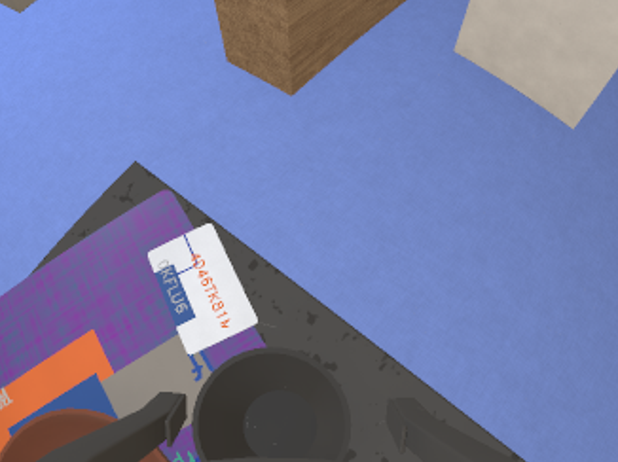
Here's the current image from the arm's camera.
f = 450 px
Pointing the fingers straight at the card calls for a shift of 2.4 in left and 0.9 in up.
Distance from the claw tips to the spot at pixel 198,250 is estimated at 7.4 in.
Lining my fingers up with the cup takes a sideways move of 0.4 in left.
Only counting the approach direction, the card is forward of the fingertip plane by 6.1 in.
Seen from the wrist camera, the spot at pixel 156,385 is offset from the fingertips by 3.6 in left.
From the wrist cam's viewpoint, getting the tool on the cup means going down.
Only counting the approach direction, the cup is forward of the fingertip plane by 4.5 in.
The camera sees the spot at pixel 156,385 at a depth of 11.7 in.
